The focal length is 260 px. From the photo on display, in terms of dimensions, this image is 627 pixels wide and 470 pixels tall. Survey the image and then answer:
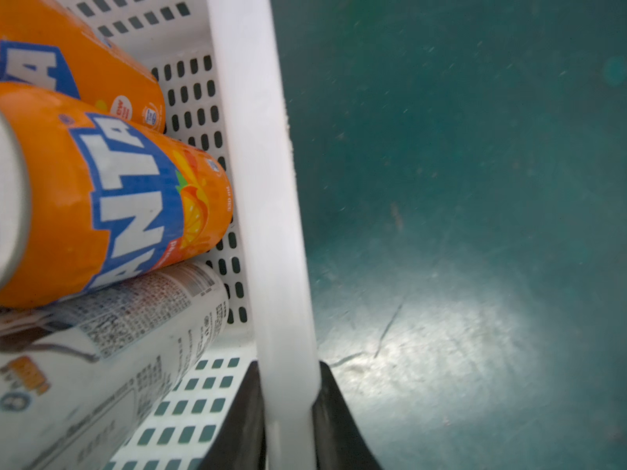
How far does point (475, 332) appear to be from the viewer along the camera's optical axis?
0.177 meters

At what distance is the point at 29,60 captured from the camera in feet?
0.267

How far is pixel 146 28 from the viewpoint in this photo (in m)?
0.134

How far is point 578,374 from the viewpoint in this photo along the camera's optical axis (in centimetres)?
17.8

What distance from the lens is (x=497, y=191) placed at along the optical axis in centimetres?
16.9

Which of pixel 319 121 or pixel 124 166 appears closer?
pixel 124 166

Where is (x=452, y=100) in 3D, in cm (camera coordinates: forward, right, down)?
(16.5, 8.3, -7.6)

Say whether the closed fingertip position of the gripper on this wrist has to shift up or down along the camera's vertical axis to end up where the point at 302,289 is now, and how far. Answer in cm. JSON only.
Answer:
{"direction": "up", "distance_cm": 3.4}

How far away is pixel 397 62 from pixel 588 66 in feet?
0.344

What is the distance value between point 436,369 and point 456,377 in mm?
13

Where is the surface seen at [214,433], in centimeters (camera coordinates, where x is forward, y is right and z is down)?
(13.0, -5.0, 9.2)

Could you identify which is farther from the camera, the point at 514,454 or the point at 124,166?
the point at 514,454

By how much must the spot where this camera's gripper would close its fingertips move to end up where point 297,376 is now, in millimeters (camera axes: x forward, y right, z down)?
(-27, 4, -13)

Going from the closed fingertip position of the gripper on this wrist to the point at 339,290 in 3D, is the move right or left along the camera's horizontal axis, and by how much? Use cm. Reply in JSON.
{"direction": "right", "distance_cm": 2.5}

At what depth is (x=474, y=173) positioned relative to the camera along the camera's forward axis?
0.169m

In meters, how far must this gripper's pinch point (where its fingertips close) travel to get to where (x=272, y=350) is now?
0.032

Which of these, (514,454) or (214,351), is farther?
(514,454)

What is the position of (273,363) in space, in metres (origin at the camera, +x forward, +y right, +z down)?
(0.070, -0.011, 0.032)

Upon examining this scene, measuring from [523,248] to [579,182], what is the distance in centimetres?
4.6

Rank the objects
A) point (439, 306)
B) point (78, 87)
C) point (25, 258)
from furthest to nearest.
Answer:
1. point (439, 306)
2. point (78, 87)
3. point (25, 258)

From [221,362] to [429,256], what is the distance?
0.456ft

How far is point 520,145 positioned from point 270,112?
0.546ft

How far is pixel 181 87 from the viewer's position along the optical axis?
15.3 cm

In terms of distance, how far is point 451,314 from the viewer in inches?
6.96

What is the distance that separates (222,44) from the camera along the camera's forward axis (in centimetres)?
6.8

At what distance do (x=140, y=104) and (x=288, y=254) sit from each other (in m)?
0.126

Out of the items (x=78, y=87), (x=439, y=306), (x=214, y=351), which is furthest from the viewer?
(x=439, y=306)
